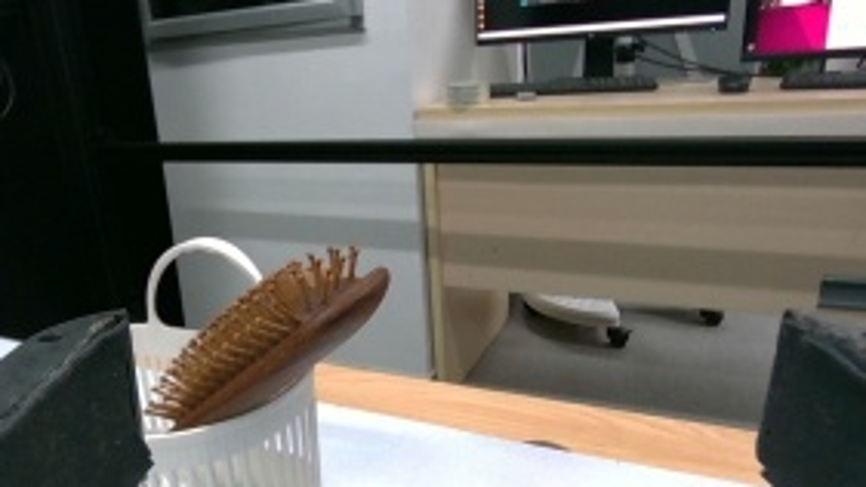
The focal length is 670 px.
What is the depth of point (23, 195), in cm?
153.4
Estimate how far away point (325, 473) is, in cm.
42.3
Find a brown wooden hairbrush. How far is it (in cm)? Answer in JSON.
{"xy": [306, 306], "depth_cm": 27.3}
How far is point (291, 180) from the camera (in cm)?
166.9
